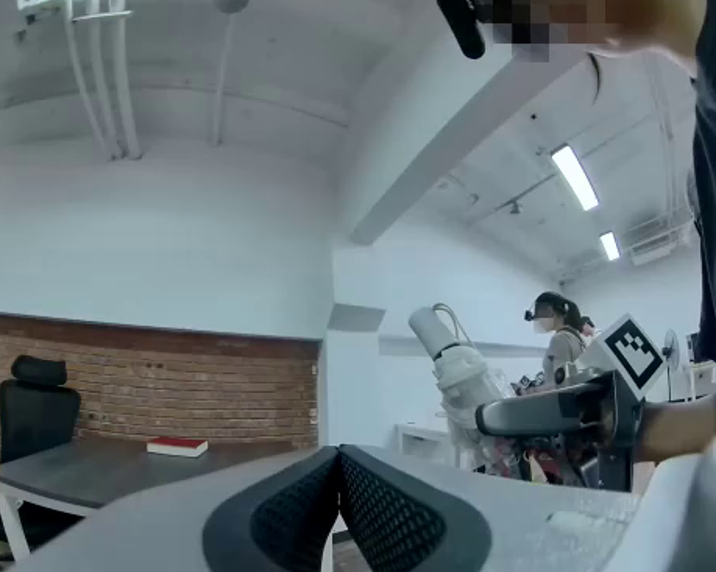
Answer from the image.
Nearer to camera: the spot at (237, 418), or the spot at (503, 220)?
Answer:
the spot at (237, 418)
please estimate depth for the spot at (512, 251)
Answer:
around 4.14 m
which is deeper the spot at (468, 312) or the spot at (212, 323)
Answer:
the spot at (468, 312)
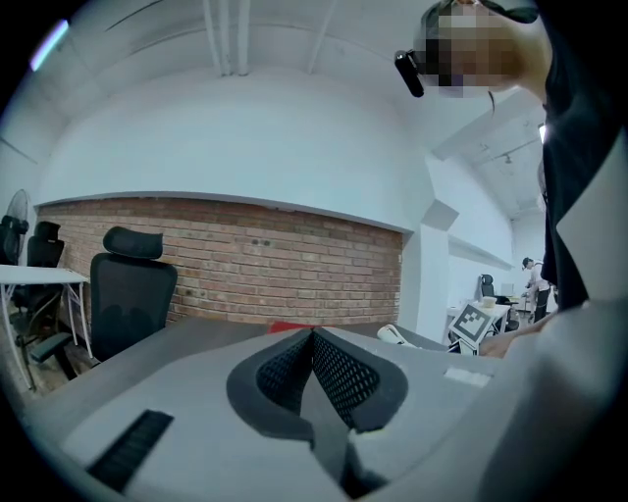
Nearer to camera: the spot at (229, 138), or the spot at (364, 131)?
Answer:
the spot at (229, 138)
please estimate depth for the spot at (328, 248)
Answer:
around 1.02 m
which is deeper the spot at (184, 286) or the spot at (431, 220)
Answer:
the spot at (431, 220)
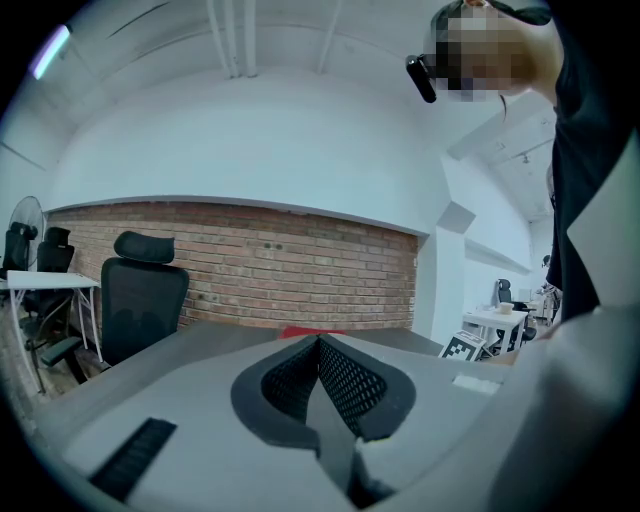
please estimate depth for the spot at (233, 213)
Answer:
around 0.89 m
